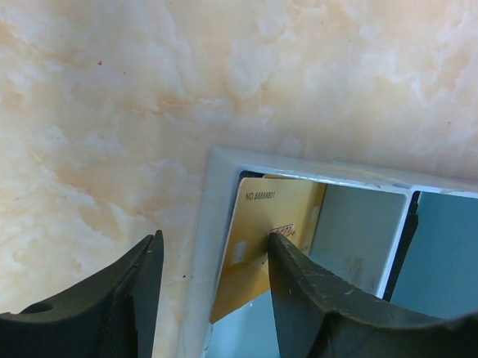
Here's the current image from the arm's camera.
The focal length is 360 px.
tool tip to the yellow-gold card seen at x=277, y=200 along axis = 1.0 cm
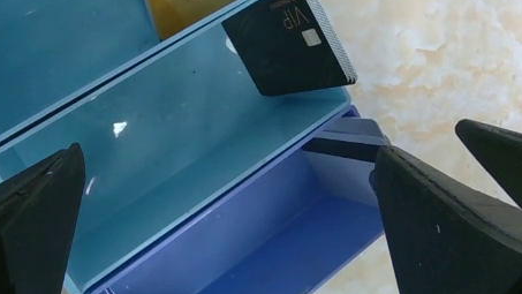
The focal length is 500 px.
tool tip to the black card seen at x=279, y=31 along axis = 11.7 cm
